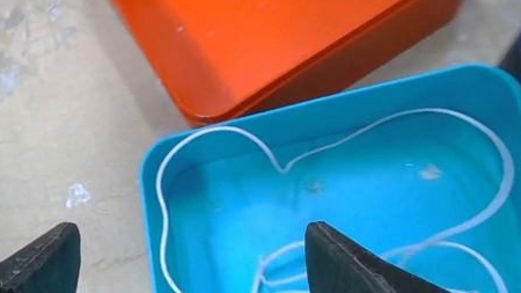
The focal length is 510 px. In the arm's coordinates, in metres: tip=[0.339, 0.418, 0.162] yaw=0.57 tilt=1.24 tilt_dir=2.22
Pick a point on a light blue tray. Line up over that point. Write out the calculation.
Light blue tray: at (406, 180)
Going straight down, the gripper lands at: (250, 287)
Error right in the picture ≈ 0.089 m
Error up in the picture ≈ 0.056 m
Picture right, in the arm's axes = (cos(yaw), sin(yaw)) = (cos(0.57), sin(0.57)) = (0.842, 0.540)
Picture up, in the arm's axes = (-sin(yaw), cos(yaw)) = (-0.540, 0.842)
Move = error right * picture right + error up * picture up = 0.089 * (0.842, 0.540) + 0.056 * (-0.540, 0.842) = (0.045, 0.095) m
New position = tip + move = (0.339, 0.418) + (0.045, 0.095) = (0.384, 0.513) m
Distance to move = sqrt(0.045^2 + 0.095^2) = 0.105 m
Lined up already (within 0.02 m)? 0.105 >= 0.02, so no
